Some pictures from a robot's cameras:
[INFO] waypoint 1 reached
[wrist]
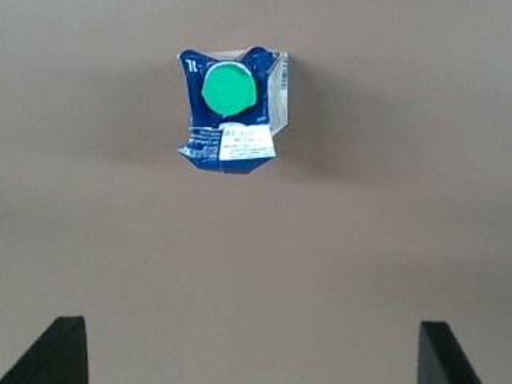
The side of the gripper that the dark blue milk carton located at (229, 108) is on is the left.
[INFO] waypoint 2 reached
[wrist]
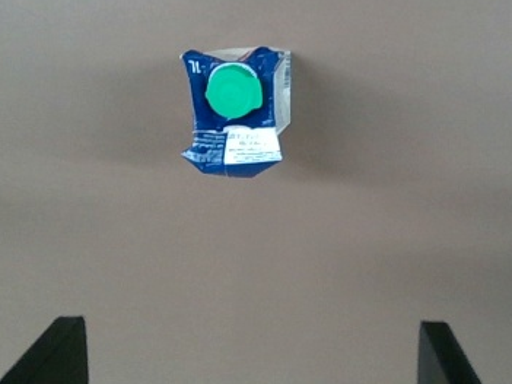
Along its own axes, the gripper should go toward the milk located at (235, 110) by 23 millimetres to the left and 50 millimetres up.
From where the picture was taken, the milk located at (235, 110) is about 338 millimetres away.
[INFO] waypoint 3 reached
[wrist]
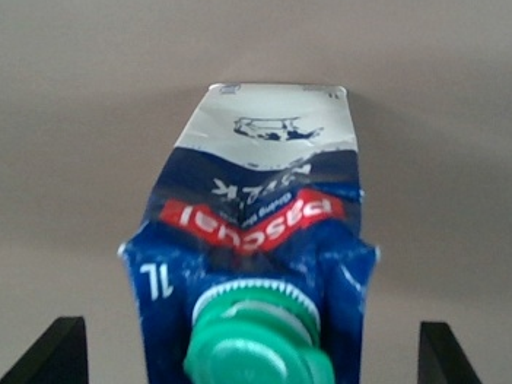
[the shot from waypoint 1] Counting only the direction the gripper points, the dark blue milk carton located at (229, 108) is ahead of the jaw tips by 195 millimetres.
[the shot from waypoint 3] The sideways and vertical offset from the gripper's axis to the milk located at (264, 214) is 2 millimetres to the right and 36 millimetres up.
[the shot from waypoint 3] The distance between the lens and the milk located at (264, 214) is 159 millimetres.
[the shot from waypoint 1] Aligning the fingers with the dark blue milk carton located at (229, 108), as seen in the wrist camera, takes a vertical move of 50 millimetres up.
